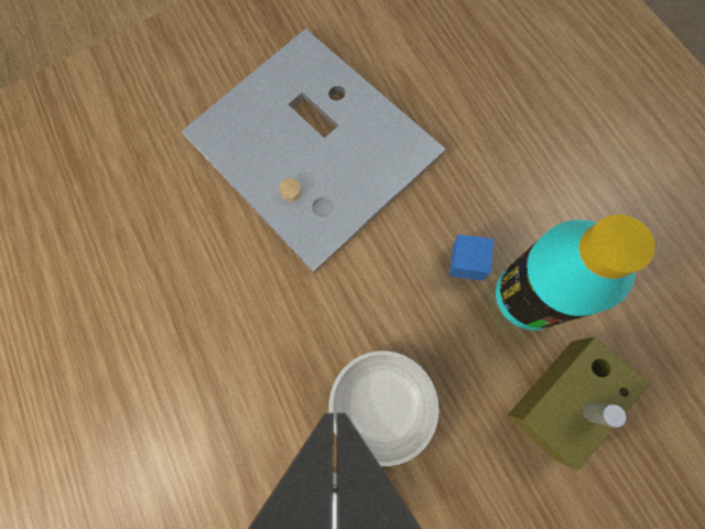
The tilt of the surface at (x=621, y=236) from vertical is 90 deg.
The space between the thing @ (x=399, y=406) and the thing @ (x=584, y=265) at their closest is 8 cm.
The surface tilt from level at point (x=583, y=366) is 0 deg.
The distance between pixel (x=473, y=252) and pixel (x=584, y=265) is 11 cm.
